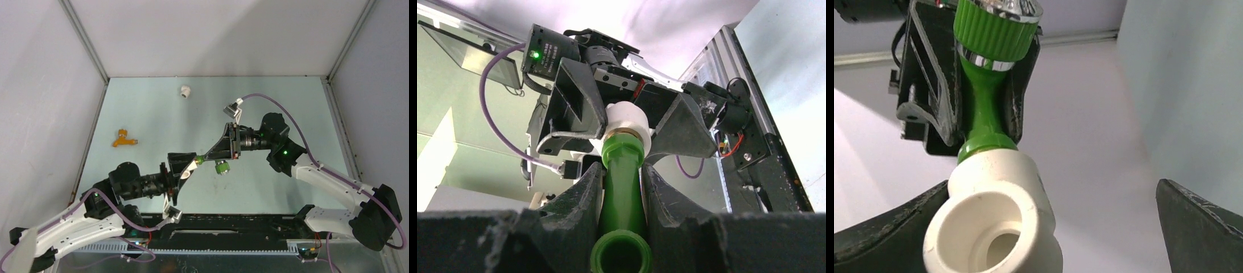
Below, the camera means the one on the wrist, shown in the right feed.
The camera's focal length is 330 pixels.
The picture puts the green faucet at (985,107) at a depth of six inches.
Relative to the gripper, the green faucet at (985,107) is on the left.
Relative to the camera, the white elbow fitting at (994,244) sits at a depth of four inches.
